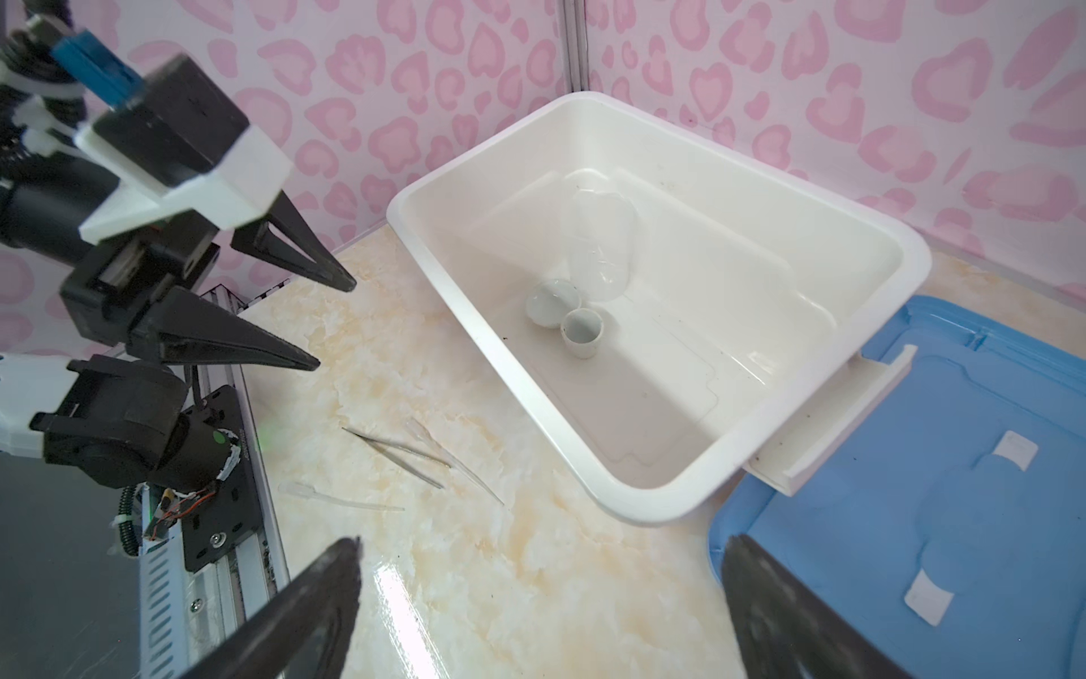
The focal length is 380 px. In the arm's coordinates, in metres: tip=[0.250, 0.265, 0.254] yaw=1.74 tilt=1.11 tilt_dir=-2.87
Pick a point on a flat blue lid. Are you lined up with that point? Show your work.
Flat blue lid: at (940, 501)
Where the gripper would land if lowered vertically: (598, 610)
Offset right in the picture ≈ 0.262 m
Offset up in the picture ≈ 0.059 m
Picture right, in the arm's axes = (cos(yaw), sin(yaw)) = (cos(1.74), sin(1.74)) = (-0.168, 0.986)
Picture up, in the arm's axes = (-sin(yaw), cos(yaw)) = (-0.986, -0.168)
Move = offset right × picture right + offset up × picture up = 0.262 × (-0.168, 0.986) + 0.059 × (-0.986, -0.168) = (-0.102, 0.248) m
Target = tip + move = (0.250, 0.265) + (-0.102, 0.248) = (0.148, 0.513) m
Length of the move = √((-0.102)² + 0.248²) = 0.268 m
Lined up (within 0.02 m)? 0.268 ≥ 0.02, so no
